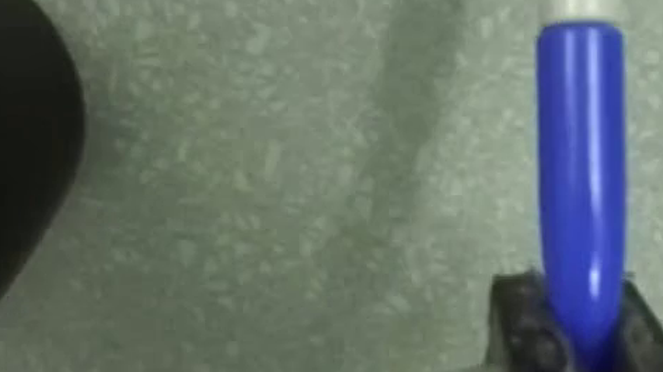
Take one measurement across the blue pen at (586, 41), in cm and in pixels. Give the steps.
True span ~ 1.2 cm
Edge pixels: (536, 43), (622, 41)
Span in the image = sqrt((622 - 536)**2 + (43 - 41)**2) = 86 px
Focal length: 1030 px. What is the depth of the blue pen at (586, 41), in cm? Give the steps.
Distance from the camera = focal length * true span / span in the image = 1030 * 1.2 / 86 = 14.4 cm
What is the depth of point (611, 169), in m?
0.151
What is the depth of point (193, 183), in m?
0.238
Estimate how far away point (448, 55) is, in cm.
21.0
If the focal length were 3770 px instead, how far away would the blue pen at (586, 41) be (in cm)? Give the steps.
Distance from the camera = focal length * true span / span in the image = 3770 * 1.2 / 86 = 52.6 cm
